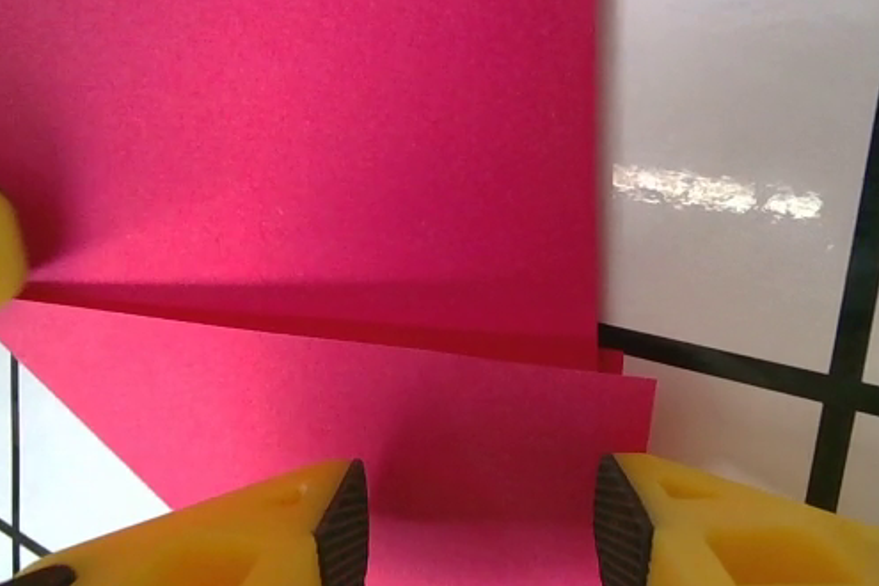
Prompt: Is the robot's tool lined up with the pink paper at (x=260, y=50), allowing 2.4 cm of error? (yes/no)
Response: No

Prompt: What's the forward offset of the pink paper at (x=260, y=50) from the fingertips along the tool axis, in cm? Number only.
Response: 5.1

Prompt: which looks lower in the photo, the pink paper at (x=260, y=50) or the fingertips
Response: The fingertips

